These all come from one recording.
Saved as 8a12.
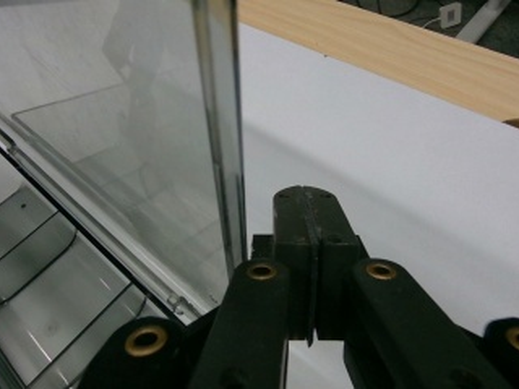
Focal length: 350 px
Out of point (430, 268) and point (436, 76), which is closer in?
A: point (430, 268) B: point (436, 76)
A: point (430, 268)
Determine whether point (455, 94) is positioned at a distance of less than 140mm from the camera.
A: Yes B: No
B: No
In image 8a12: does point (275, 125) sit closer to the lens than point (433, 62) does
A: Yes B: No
A: Yes
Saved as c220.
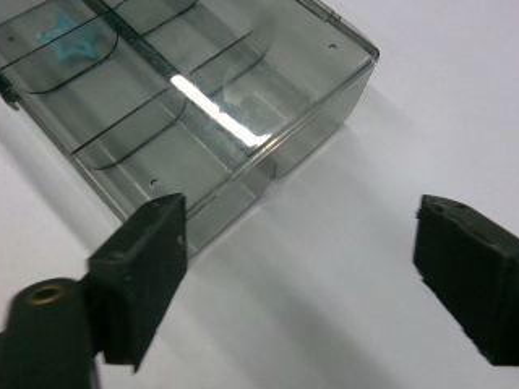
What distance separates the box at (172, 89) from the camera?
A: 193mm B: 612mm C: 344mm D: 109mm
A: 193mm
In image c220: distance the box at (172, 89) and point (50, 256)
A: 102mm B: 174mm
A: 102mm
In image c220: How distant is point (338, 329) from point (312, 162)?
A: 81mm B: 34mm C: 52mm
A: 81mm
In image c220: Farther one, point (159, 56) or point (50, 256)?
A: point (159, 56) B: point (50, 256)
A: point (159, 56)
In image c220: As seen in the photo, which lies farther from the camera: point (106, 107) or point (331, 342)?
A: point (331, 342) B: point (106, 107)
B: point (106, 107)
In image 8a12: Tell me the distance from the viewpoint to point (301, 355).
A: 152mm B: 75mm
A: 152mm
